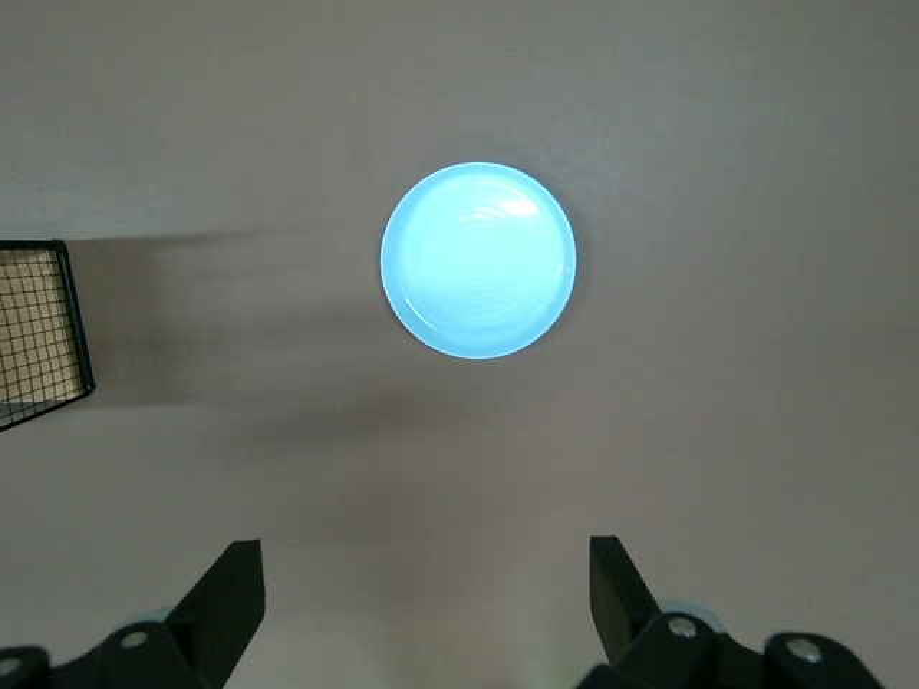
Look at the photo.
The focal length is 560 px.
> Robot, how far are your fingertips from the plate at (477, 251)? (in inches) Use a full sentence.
Measured from the fingertips, the plate at (477, 251) is 15.9 inches away.
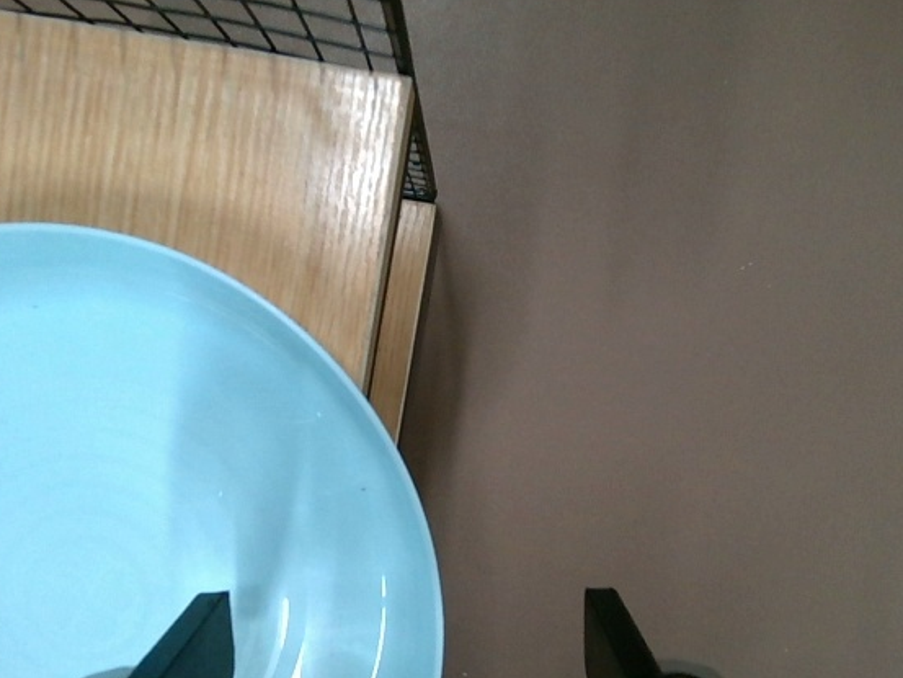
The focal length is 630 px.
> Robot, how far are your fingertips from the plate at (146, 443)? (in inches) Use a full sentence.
Measured from the fingertips, the plate at (146, 443) is 3.0 inches away.
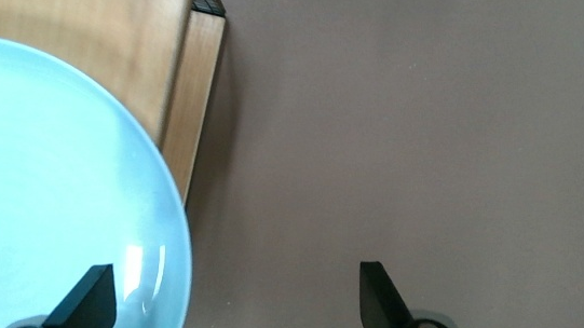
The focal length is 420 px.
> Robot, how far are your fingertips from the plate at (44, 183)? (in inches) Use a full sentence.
Measured from the fingertips, the plate at (44, 183) is 3.6 inches away.
